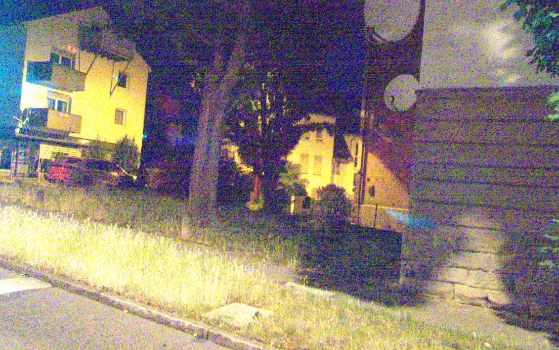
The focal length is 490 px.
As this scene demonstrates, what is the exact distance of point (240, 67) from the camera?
11.5 meters

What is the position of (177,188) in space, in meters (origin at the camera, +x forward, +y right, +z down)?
(19.82, -4.22, 0.52)

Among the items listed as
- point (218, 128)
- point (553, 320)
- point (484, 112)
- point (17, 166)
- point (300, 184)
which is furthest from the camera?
point (300, 184)

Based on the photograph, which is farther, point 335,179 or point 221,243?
point 335,179

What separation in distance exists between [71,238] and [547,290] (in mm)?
6517

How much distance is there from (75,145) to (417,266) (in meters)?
29.0

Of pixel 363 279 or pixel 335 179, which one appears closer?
pixel 363 279

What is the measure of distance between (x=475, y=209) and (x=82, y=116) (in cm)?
3002

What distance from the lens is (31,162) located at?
97.6 ft

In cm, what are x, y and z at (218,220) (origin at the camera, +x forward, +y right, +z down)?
(1167, -148, 105)

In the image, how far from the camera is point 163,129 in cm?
6788

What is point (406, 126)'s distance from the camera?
20680mm

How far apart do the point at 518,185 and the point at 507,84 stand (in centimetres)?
136

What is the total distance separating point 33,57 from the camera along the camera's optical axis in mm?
28561

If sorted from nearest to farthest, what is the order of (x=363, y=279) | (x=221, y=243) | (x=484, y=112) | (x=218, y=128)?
(x=484, y=112)
(x=363, y=279)
(x=221, y=243)
(x=218, y=128)

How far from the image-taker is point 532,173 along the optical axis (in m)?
6.84

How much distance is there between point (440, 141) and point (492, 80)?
1.05 metres

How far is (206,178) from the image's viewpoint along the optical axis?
12.0m

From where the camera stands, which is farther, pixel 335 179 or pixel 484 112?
pixel 335 179

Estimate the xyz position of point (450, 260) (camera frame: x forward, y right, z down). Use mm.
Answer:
(7165, 2411, 1161)

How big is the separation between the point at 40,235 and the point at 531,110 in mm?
7274

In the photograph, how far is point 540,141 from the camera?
22.4 ft

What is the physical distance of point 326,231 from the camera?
13991mm
